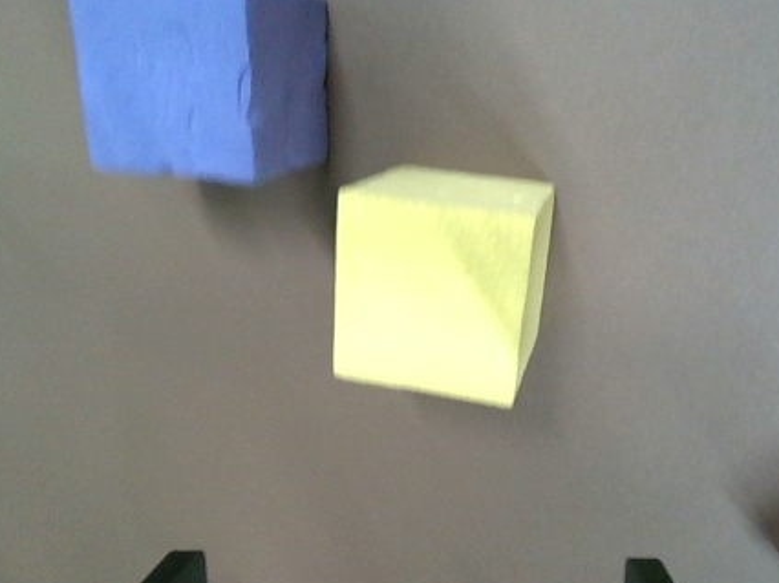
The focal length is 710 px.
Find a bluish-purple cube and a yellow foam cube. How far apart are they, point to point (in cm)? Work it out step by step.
Bluish-purple cube: pixel (202, 66), depth ≈ 20.7 cm
Yellow foam cube: pixel (441, 249), depth ≈ 20.5 cm
Difference across the image ≈ 8.9 cm
Depth difference = 20.7 - 20.5 = 0.2 cm
Total distance = sqrt(difference across the image^2 + depth difference^2) = sqrt(8.9^2 + 0.2^2) = 8.9 cm
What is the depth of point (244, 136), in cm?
21.2
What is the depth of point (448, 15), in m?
0.243
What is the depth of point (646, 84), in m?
0.235
